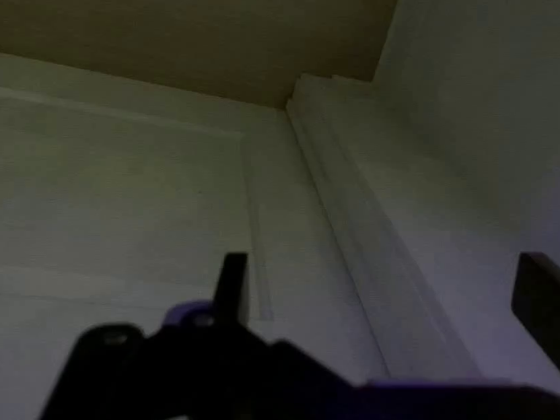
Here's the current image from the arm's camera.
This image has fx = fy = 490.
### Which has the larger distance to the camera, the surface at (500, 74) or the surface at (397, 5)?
the surface at (397, 5)

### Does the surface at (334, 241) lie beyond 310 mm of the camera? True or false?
true

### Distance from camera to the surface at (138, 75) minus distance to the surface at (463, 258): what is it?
approx. 613 mm

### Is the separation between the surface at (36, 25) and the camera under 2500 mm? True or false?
true

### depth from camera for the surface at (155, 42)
approx. 1139 mm

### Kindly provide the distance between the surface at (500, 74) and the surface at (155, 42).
approx. 750 mm

